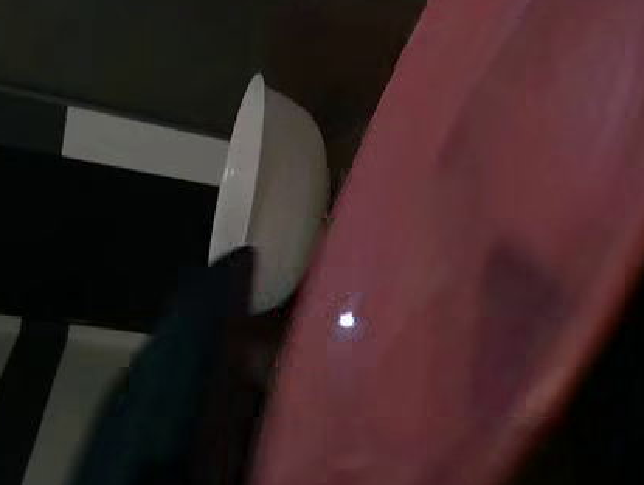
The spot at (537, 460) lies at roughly 7.4 cm from the camera.
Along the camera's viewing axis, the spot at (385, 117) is 23.3 cm out.
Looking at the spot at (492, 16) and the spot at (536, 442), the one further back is the spot at (492, 16).
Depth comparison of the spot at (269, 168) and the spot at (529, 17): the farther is the spot at (269, 168).
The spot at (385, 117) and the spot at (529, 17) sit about 8.1 cm from each other.
